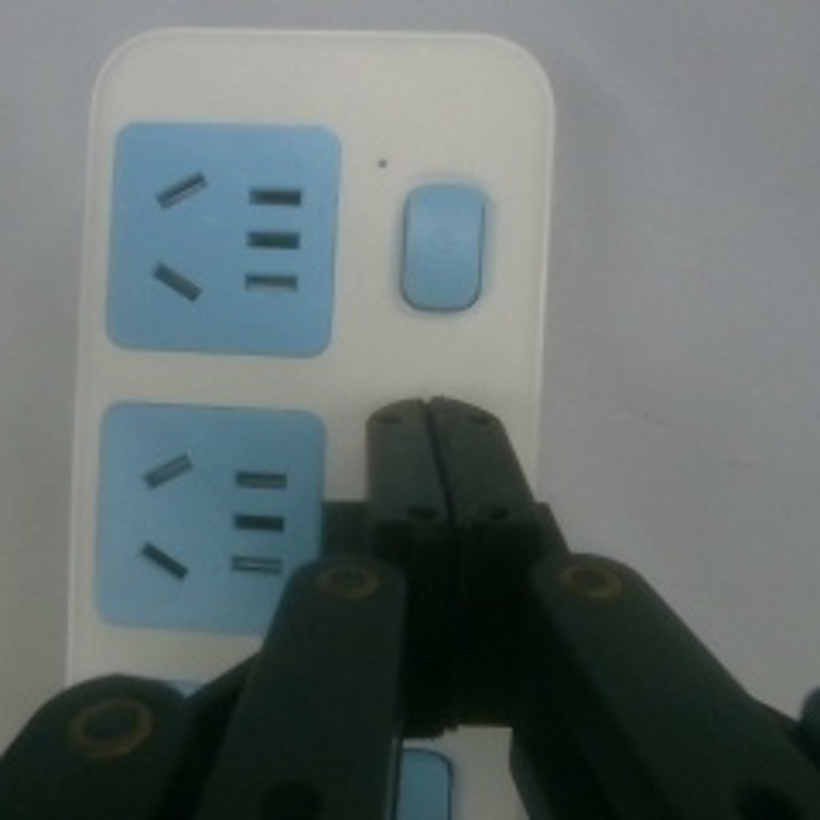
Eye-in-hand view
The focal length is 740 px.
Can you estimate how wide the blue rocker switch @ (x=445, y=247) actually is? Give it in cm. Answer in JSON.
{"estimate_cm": 1}
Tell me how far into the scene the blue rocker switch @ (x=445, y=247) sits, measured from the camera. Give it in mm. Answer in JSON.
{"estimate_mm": 107}
